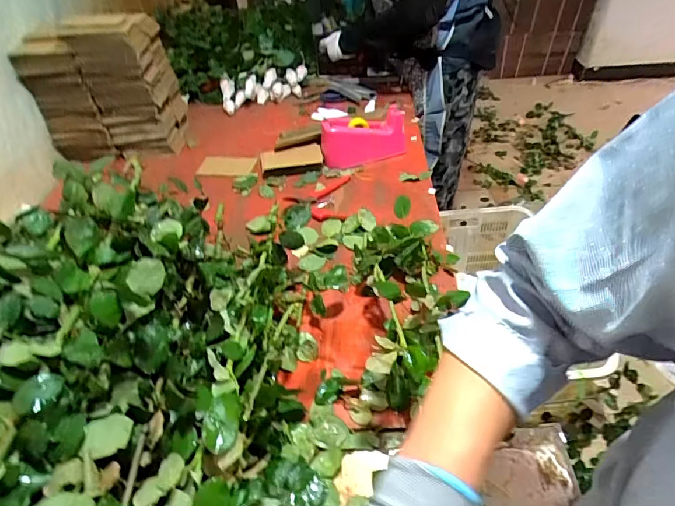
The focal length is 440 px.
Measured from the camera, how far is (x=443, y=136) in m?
1.48

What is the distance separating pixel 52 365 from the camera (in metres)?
0.49

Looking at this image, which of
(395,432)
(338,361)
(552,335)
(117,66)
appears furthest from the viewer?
(117,66)

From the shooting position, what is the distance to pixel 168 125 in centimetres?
114.7

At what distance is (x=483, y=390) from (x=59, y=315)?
487 mm

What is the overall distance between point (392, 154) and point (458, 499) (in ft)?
3.13

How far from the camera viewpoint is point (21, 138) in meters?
0.99

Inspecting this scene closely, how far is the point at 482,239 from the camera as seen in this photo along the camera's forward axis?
1.76 metres

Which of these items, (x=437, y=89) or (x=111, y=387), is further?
(x=437, y=89)

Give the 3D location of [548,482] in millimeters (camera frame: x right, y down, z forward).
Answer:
(252, 275, 523)

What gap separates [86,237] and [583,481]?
141.6 centimetres

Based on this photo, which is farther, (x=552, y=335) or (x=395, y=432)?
(x=395, y=432)

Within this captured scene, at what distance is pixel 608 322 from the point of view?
10.27 inches

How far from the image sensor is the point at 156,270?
0.59m

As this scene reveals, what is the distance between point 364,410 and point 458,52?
1.23 meters

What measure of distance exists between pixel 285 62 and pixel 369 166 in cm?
61.2

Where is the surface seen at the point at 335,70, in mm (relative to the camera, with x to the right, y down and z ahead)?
(-6, -607, 1450)

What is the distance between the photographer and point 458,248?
1.75 m

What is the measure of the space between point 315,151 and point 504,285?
815 mm

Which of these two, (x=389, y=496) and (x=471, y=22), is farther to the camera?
(x=471, y=22)

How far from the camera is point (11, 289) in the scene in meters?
0.55

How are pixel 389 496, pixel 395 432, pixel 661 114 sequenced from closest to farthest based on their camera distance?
pixel 661 114 < pixel 389 496 < pixel 395 432

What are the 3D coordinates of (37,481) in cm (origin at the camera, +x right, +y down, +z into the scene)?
(-29.5, 22.4, 42.9)
